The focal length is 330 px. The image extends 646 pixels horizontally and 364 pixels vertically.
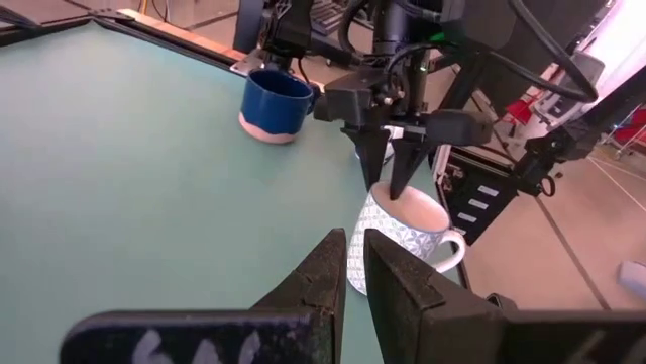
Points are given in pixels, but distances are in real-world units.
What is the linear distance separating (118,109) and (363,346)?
44.9 centimetres

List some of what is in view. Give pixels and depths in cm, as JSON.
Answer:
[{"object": "dark blue mug", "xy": [277, 103], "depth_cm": 48.9}]

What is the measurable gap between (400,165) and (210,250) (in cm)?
21.3

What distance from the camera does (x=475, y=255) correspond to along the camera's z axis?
2.241m

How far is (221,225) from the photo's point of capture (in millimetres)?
365

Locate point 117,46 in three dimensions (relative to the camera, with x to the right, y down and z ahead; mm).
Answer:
(-393, -262, 610)

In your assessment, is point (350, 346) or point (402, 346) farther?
point (350, 346)

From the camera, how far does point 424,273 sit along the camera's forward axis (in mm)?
73

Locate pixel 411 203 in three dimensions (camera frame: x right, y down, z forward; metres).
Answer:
(0.091, 0.020, 0.348)

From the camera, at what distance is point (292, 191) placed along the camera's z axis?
453mm

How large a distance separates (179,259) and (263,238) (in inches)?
3.64

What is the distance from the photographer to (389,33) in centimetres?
29.9

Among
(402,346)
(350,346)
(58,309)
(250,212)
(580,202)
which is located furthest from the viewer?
(580,202)

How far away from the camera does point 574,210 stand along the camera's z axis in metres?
3.386

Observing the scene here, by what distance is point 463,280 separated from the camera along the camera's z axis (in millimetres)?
431

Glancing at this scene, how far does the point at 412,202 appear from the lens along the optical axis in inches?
13.79

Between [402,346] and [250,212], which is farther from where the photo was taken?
[250,212]

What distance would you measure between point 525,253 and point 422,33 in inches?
105.57
